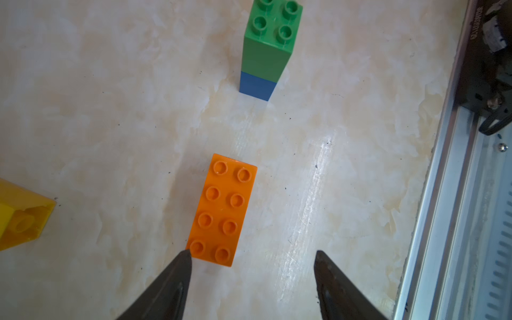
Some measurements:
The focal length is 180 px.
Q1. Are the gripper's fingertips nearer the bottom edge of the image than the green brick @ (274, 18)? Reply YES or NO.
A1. YES

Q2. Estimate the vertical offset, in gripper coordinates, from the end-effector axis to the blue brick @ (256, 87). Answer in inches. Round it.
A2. up by 3 in

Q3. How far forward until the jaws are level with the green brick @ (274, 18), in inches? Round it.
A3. around 3 in

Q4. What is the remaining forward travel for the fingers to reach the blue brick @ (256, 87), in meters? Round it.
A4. around 0.11 m

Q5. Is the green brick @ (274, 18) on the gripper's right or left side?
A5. right

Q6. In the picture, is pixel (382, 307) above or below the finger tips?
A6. below

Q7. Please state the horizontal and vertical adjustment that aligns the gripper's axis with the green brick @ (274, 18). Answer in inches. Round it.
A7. right by 1 in and up by 4 in

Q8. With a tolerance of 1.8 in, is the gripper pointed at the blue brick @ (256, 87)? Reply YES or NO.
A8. NO

